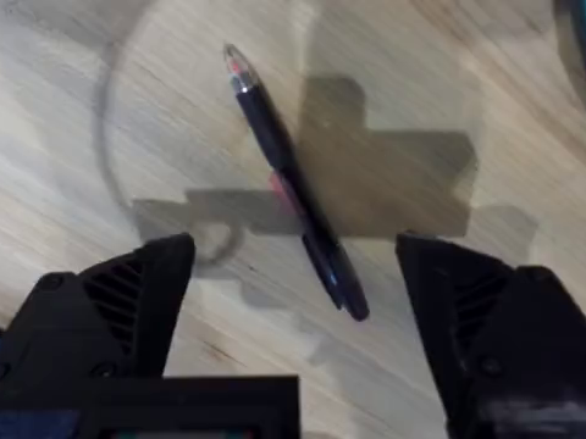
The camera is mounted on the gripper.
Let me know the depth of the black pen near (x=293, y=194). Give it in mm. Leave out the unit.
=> 196
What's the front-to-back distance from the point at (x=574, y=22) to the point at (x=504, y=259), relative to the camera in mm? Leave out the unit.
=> 53
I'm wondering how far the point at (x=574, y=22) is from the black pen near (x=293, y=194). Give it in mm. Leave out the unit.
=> 123
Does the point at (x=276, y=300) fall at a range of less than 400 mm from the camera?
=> Yes.
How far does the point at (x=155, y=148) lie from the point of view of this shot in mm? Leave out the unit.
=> 197
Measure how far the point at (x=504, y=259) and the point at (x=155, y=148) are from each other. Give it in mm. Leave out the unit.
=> 170
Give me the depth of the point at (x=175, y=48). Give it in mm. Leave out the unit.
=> 175
